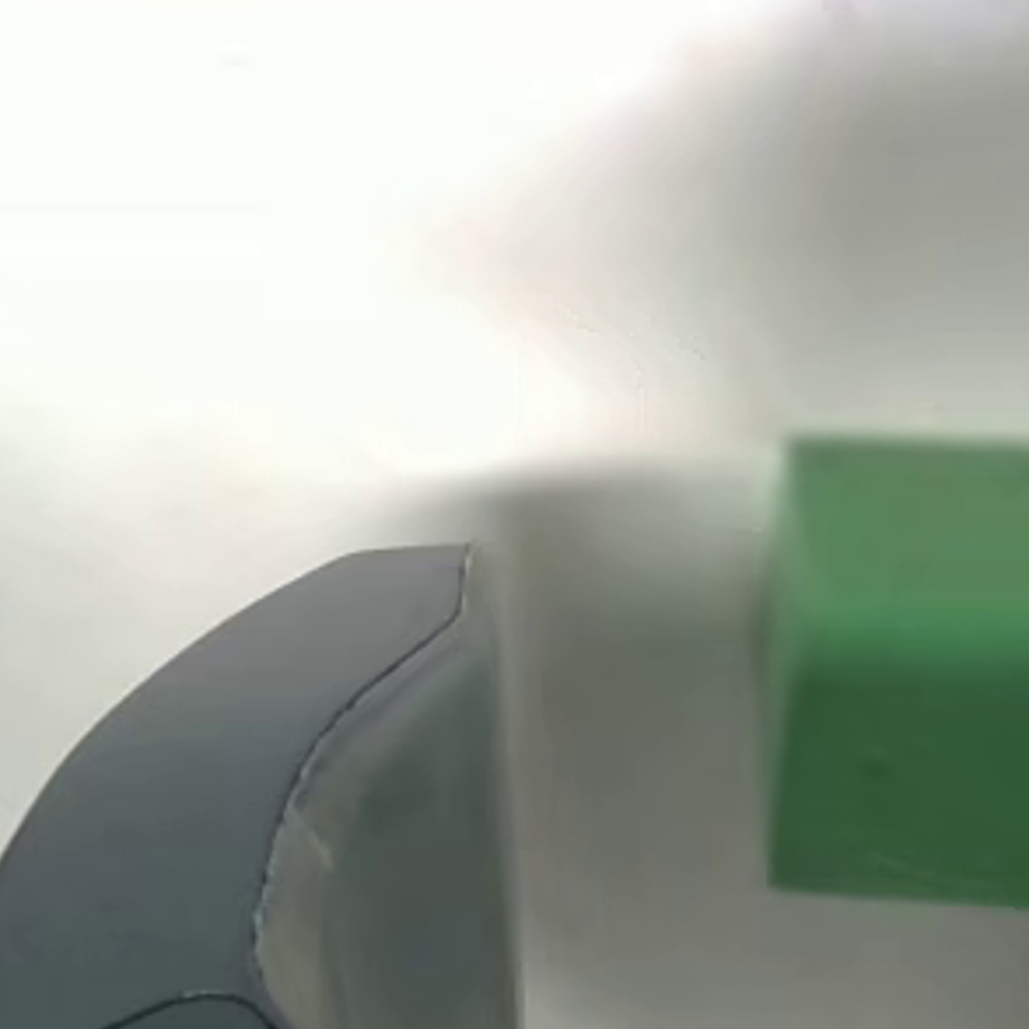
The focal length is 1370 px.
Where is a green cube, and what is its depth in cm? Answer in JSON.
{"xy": [988, 666], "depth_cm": 13.5}
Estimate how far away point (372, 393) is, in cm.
17.1
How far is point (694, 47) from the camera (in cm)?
14.4
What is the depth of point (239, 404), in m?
0.174
